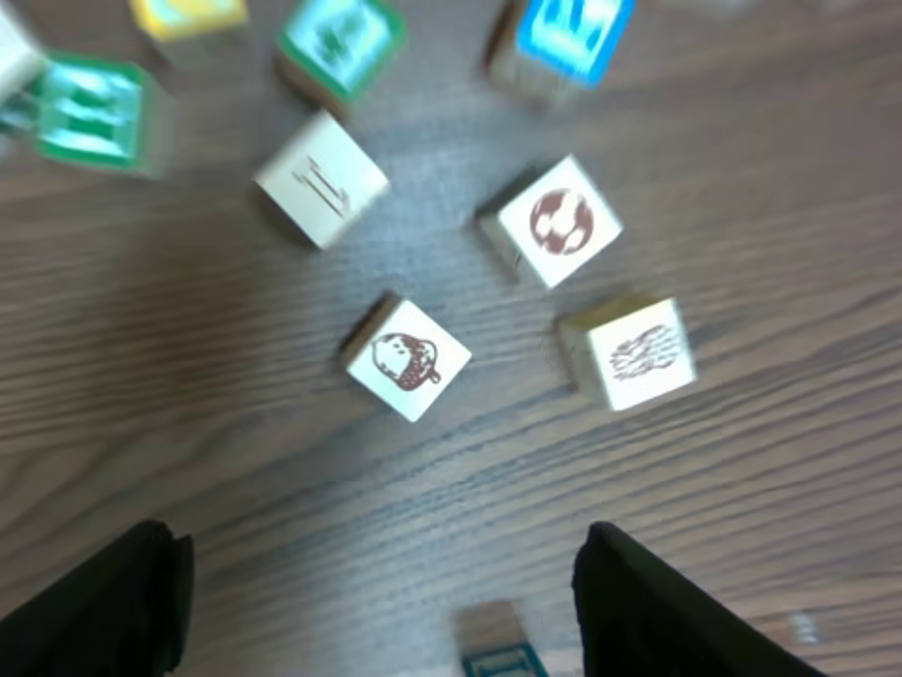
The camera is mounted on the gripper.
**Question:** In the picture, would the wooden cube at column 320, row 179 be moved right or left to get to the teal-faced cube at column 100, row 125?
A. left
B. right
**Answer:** A.

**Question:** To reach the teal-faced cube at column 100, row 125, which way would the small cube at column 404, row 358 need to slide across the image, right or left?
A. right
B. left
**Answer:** B.

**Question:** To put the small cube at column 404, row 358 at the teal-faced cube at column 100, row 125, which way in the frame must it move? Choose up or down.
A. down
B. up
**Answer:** B.

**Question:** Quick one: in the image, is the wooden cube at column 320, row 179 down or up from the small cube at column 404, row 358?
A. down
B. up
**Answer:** B.

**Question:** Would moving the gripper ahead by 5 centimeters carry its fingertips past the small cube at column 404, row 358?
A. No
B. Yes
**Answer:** A.

